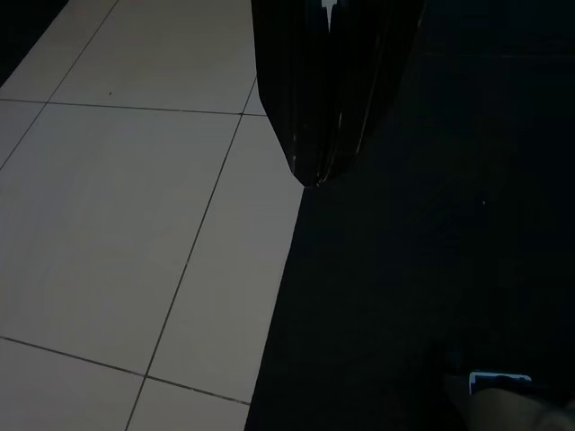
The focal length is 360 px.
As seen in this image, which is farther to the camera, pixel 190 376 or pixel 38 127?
pixel 38 127

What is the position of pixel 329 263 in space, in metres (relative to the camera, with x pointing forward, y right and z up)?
(0.614, 0.071, -0.072)

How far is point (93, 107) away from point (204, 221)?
0.48m

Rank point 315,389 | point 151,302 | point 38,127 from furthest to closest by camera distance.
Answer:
point 38,127
point 151,302
point 315,389

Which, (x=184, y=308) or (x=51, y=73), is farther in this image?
(x=51, y=73)

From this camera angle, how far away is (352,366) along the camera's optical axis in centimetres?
53.5

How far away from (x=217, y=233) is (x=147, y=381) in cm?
27.9

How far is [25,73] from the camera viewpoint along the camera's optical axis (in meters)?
0.99

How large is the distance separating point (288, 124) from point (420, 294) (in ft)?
1.80

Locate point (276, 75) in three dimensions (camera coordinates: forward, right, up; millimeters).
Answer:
(72, -2, 30)

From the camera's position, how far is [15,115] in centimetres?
92.3

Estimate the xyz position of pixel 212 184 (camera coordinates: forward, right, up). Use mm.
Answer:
(747, -158, 78)

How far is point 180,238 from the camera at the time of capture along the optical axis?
0.70 m

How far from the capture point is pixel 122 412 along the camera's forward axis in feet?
1.83

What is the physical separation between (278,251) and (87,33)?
0.92 meters

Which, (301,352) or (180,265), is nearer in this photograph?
(301,352)

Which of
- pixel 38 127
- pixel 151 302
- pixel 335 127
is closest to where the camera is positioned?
pixel 335 127

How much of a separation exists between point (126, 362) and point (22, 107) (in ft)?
2.52

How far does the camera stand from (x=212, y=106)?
0.85m

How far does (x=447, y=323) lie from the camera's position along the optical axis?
1.777 ft

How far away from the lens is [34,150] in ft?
2.85

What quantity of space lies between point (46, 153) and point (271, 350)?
737 millimetres

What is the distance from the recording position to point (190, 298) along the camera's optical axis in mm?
630
